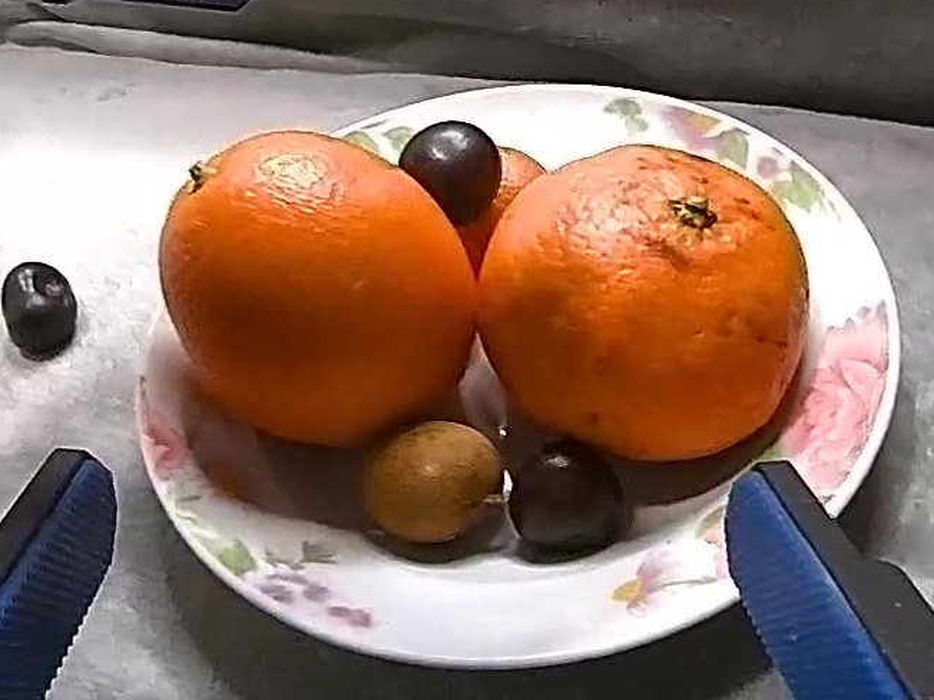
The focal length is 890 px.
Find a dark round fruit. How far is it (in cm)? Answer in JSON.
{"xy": [570, 504], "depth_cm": 17.2}
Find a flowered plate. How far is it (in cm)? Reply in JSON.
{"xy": [268, 517], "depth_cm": 17.9}
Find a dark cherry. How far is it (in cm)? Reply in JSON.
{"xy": [37, 298], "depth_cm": 25.3}
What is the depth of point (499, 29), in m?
0.33
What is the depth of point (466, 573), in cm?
17.0
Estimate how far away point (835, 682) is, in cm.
7.9
